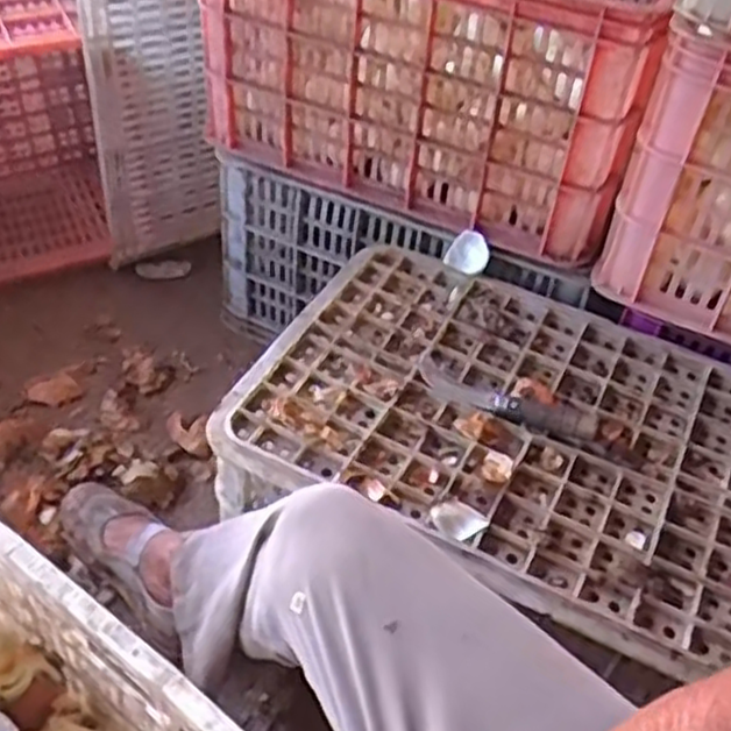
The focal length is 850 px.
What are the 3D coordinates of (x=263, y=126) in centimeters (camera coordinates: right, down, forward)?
(-12.3, -28.8, 101.1)

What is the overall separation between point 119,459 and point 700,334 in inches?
27.16

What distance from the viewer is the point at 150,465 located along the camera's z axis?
41.47 inches

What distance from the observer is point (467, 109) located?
2.871 ft

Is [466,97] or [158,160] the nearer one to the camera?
[466,97]

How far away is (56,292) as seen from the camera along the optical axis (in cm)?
130.5

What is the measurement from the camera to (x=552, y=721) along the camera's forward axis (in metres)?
0.480

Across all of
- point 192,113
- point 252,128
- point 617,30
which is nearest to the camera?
point 617,30

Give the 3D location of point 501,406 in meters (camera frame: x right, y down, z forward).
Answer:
(0.127, 0.039, 0.799)

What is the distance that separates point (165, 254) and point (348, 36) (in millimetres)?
589

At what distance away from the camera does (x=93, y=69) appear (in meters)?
1.101

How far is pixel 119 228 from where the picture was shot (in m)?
1.296

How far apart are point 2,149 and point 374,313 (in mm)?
891

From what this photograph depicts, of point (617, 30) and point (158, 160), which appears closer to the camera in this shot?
point (617, 30)

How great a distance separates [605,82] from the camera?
2.595 ft

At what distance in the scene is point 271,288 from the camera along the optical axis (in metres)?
1.173

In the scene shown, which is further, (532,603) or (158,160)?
(158,160)

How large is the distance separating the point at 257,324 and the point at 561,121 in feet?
1.842

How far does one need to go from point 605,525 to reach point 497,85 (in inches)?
17.34

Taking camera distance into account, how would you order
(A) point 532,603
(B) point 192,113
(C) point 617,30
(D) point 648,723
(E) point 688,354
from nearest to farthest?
1. (D) point 648,723
2. (A) point 532,603
3. (C) point 617,30
4. (E) point 688,354
5. (B) point 192,113

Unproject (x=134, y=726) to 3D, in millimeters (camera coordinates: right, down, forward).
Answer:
(-179, 280, 672)

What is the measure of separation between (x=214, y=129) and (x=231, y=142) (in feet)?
0.089

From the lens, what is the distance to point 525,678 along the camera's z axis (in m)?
0.494
